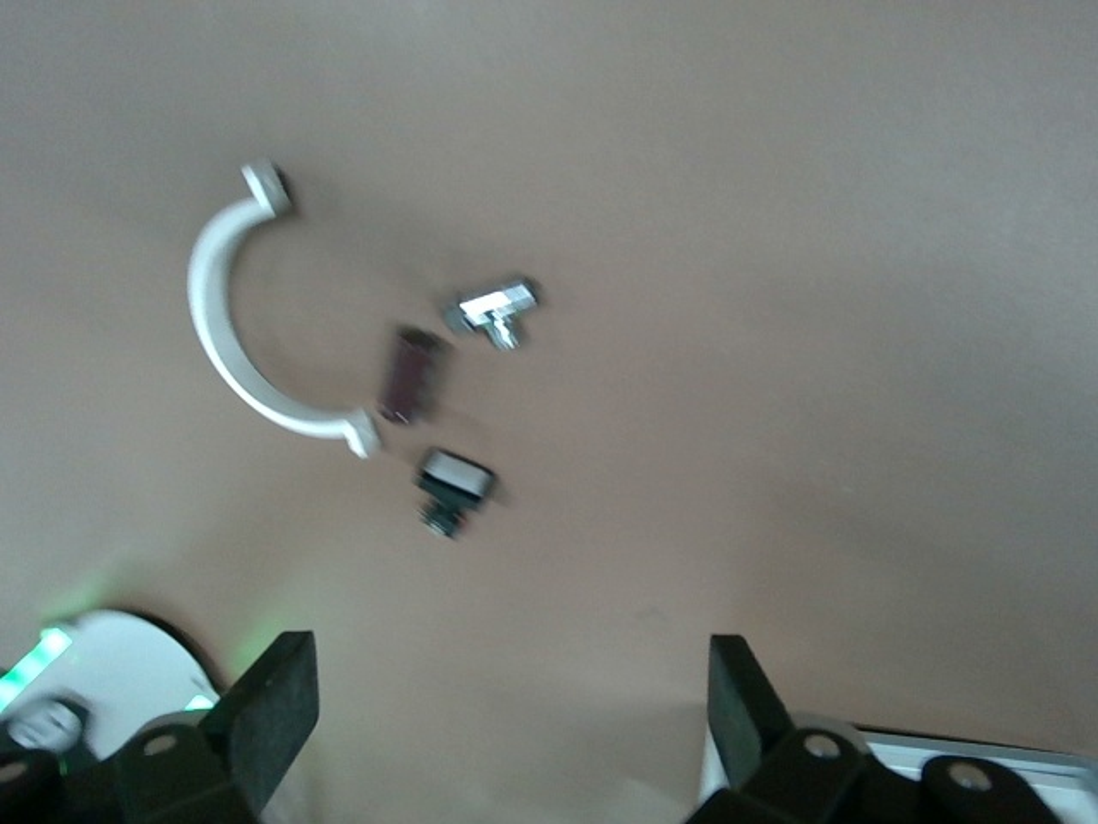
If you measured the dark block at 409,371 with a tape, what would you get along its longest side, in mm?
around 64 millimeters
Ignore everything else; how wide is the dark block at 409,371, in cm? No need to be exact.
The dark block at 409,371: about 4 centimeters.
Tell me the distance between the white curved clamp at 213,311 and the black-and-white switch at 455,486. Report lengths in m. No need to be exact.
Roughly 0.21 meters.
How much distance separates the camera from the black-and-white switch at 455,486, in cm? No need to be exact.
46 centimeters.
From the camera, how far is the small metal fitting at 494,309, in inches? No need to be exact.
I'd say 16 inches.
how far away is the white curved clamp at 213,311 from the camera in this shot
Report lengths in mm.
Estimated at 457 millimeters.
